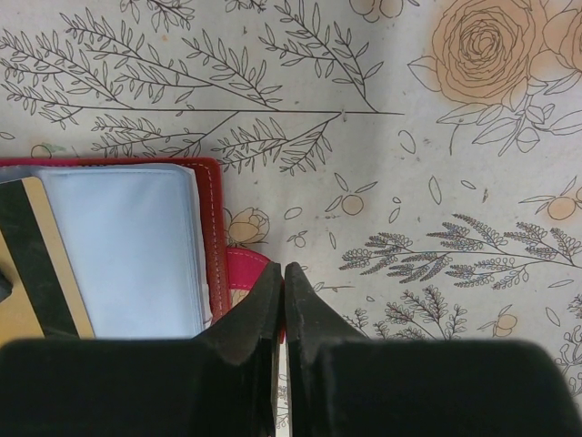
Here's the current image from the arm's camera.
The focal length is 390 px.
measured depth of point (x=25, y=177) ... 158 millimeters
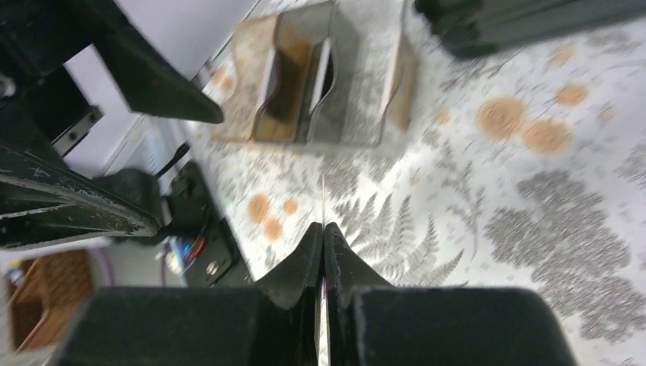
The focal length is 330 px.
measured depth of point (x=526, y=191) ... 278 millimeters
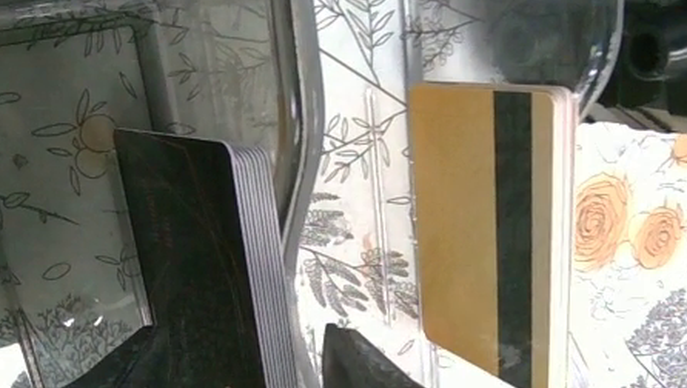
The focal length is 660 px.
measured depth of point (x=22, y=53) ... 152 millimeters
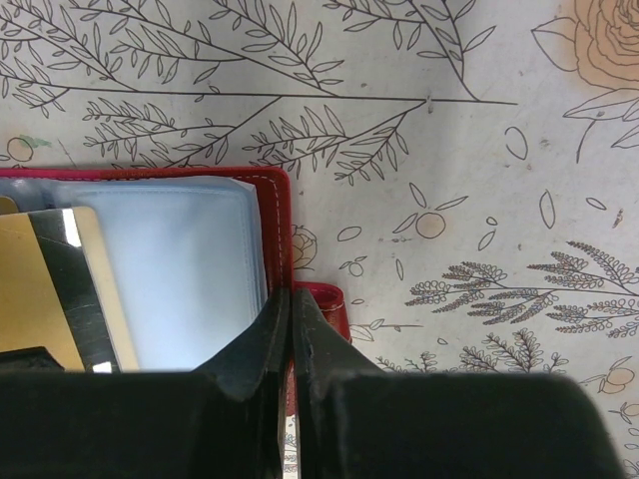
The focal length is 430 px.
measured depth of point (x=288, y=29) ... 113 millimeters
